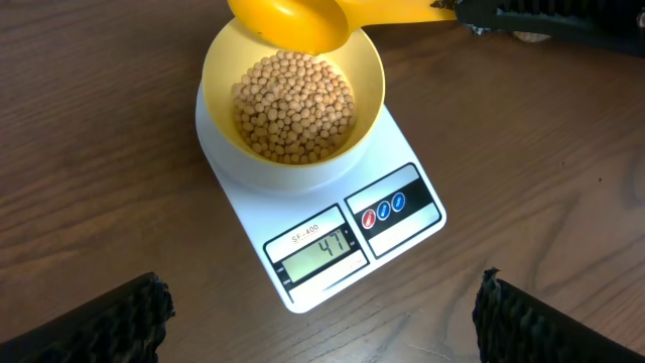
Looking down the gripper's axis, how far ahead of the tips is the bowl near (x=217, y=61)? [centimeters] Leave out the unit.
15.8
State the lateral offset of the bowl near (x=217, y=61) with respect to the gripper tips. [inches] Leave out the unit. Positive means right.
-2.8
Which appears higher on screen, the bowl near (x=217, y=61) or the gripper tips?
the bowl near (x=217, y=61)
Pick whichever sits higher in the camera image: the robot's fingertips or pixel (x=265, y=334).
the robot's fingertips
